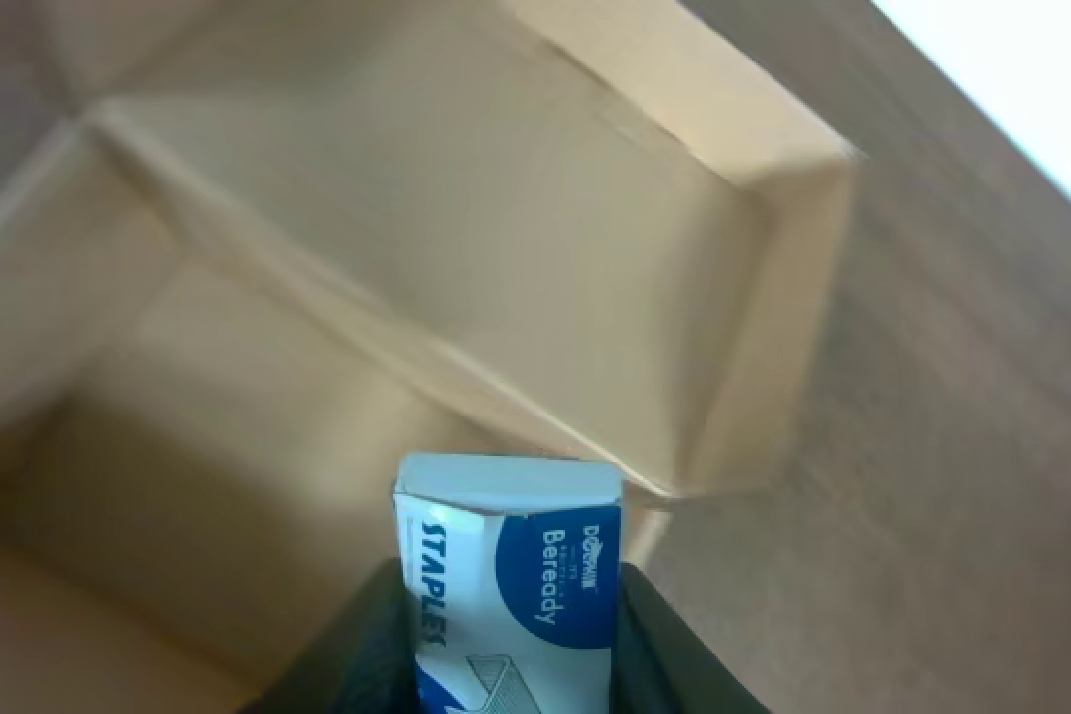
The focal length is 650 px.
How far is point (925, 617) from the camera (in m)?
0.32
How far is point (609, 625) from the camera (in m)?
0.08
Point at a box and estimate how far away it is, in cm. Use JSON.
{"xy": [508, 522], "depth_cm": 7.7}
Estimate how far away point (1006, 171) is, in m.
0.36
